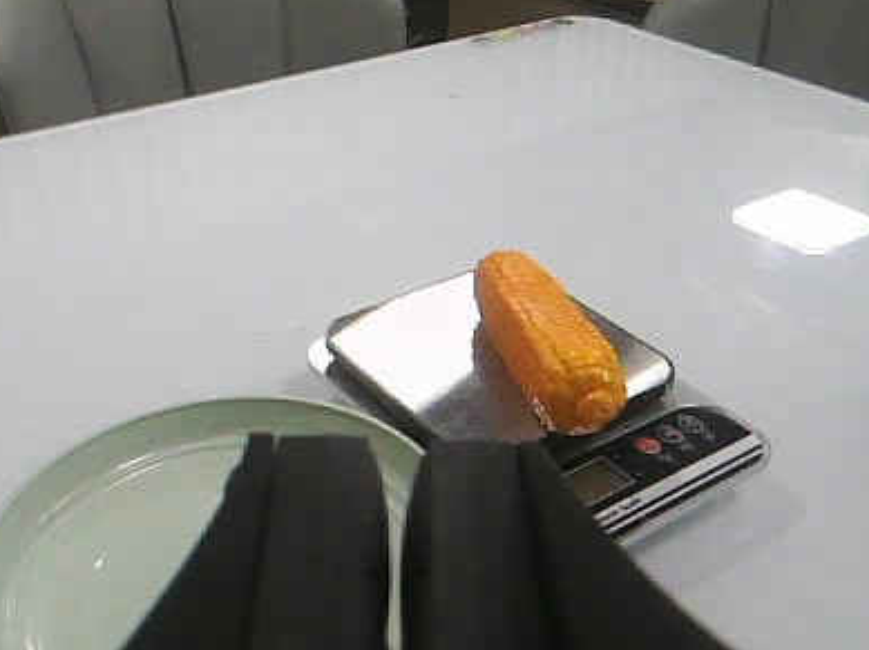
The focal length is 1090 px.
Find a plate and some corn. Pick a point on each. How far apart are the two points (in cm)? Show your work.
Plate: pixel (99, 530), depth ≈ 47.7 cm
Corn: pixel (552, 347), depth ≈ 48.9 cm
Offset across the image ≈ 21.4 cm
Depth offset = 48.9 − 47.7 = 1.2 cm
Distance = √(offset across the image² + depth offset²) = √(21.4² + 1.2²) = 21.4 cm
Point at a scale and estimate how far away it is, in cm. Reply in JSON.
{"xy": [412, 358], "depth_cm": 54.7}
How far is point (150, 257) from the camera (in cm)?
72.1
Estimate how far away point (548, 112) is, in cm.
95.1
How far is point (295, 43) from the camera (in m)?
1.295
